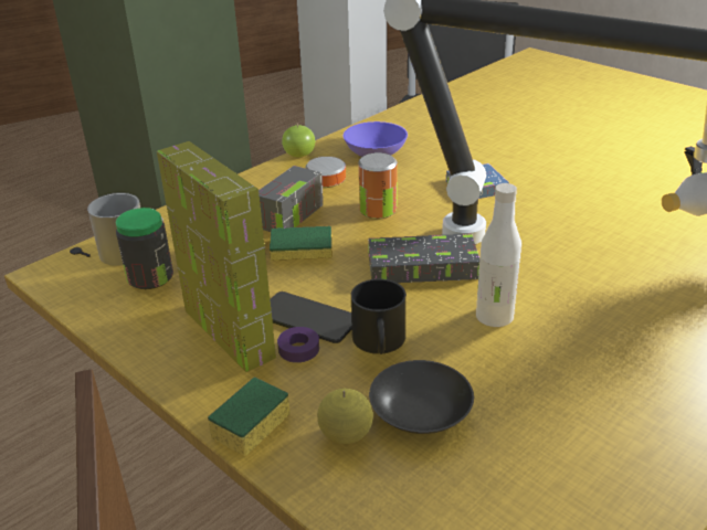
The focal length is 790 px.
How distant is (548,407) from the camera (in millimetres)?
1088

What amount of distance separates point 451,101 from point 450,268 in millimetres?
284

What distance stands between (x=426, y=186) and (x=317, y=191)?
243 mm

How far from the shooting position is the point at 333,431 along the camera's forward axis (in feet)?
3.306

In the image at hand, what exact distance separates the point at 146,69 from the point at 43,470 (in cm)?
140.0

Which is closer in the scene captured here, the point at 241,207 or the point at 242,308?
the point at 241,207

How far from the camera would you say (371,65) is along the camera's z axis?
2.893 m

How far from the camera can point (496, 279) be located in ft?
3.917

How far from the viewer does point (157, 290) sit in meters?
1.350

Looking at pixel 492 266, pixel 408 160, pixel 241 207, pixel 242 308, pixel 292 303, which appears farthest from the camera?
pixel 408 160

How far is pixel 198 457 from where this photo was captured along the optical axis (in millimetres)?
2215

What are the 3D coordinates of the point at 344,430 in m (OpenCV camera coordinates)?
(-0.012, 0.211, 1.003)

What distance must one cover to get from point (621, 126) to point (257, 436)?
126.0 centimetres

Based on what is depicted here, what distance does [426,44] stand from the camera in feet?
4.199

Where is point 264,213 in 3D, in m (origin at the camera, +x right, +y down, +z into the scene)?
(-0.168, -0.097, 1.487)

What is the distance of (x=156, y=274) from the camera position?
1.338m

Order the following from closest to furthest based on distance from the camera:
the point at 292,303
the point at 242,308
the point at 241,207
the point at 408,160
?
1. the point at 241,207
2. the point at 242,308
3. the point at 292,303
4. the point at 408,160

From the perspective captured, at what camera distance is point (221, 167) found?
108.7 centimetres

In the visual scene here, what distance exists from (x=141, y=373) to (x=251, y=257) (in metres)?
0.263

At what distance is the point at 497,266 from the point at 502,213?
8.4 cm

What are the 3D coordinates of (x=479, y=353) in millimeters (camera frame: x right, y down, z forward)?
(191, 134, 1188)

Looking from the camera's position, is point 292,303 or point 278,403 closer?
point 278,403
